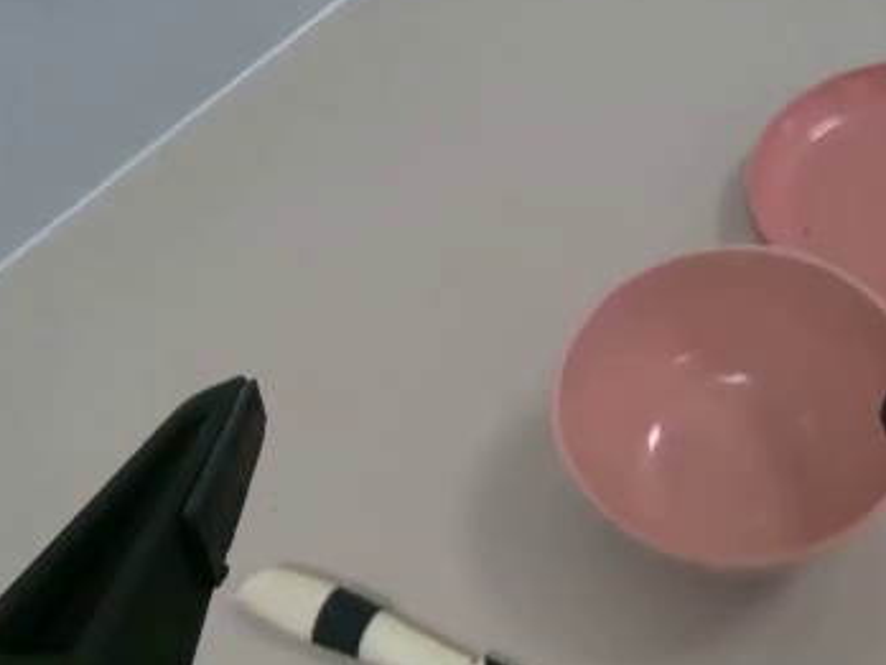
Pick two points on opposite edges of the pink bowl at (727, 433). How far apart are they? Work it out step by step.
Physical size ≈ 14.4 cm
Edges: (710, 563), (752, 248)
Size in the image = √((752 - 710)² + (563 - 248)²) = 318 px
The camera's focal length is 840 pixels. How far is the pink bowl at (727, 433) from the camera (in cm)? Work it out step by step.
Distance from the camera = focal length · physical size / size in the image = 840 · 14.4 / 318 = 38.0 cm
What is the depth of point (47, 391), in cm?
52.4
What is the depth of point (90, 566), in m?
0.09
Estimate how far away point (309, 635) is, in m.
0.40
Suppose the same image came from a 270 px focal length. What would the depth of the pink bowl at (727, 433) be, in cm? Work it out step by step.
Distance from the camera = focal length · physical size / size in the image = 270 · 14.4 / 318 = 12.2 cm
